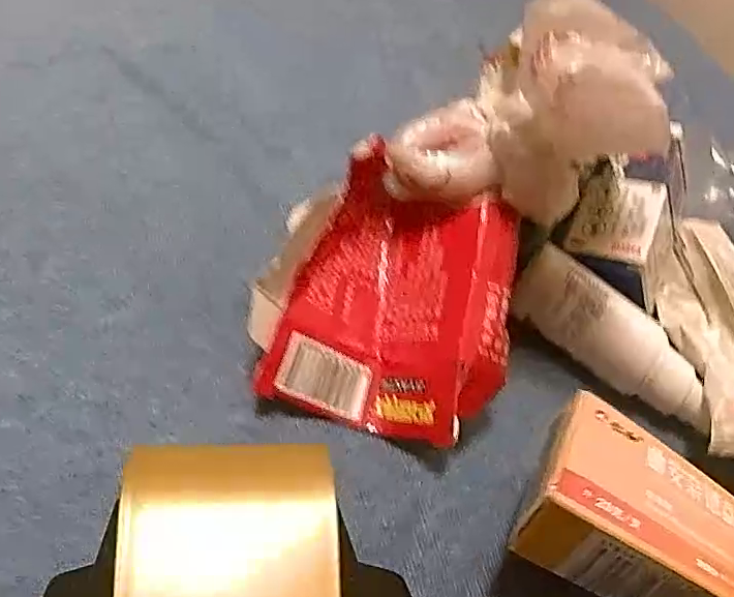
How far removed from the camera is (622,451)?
155 millimetres

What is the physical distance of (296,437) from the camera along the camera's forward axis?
7.27 inches

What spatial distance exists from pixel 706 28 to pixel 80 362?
2.685 ft

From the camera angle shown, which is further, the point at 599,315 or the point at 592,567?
the point at 599,315

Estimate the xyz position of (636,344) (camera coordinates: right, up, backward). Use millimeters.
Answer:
(99, -14, -217)

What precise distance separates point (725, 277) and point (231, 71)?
248mm

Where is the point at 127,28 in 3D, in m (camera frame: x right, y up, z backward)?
(-0.123, 0.151, -0.311)

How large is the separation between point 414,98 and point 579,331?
161 millimetres

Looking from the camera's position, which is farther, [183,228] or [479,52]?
[479,52]

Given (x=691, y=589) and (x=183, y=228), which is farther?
(x=183, y=228)

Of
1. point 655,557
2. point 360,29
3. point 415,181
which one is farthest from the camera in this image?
point 360,29

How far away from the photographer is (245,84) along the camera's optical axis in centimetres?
29.6

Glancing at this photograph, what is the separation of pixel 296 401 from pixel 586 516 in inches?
3.57

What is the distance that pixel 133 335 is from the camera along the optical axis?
19.2cm

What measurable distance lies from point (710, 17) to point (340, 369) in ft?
2.50

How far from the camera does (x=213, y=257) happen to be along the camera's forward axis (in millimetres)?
221

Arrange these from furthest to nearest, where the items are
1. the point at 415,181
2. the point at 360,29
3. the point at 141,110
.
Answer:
the point at 360,29 > the point at 141,110 > the point at 415,181

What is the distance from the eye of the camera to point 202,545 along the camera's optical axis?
8.1cm

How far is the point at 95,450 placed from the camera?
0.16m

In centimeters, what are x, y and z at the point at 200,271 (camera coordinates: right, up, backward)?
(-5.7, 1.0, -21.5)

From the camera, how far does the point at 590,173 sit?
240 millimetres

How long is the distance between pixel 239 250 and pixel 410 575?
0.13m

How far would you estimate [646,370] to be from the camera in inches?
8.60
